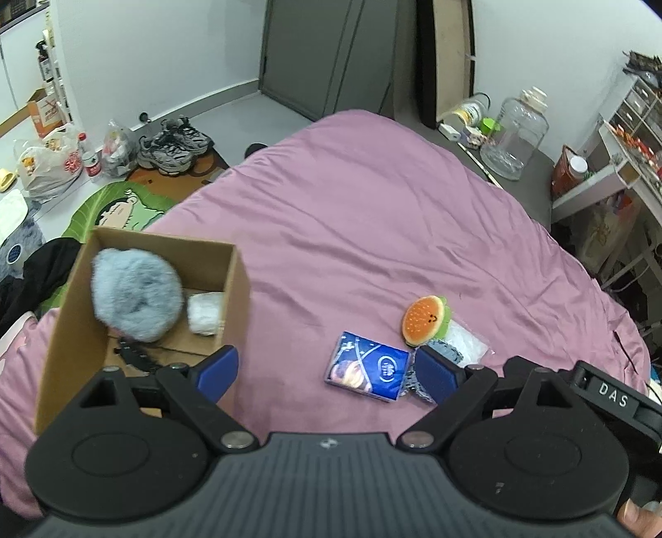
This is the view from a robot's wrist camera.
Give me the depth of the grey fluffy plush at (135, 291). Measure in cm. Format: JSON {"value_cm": 21.7}
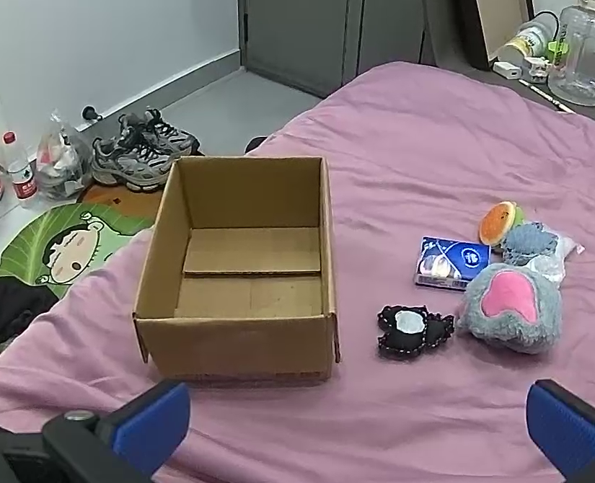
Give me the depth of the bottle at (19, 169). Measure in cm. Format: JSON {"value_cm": 124.5}
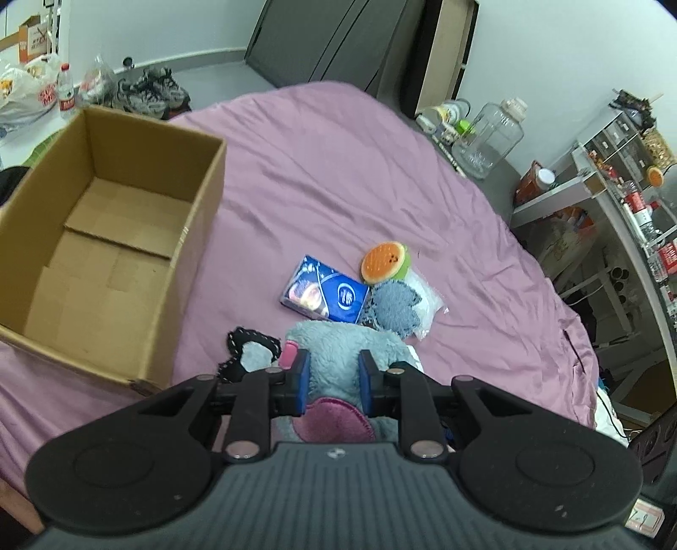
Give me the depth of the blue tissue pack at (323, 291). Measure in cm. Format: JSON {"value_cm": 28.3}
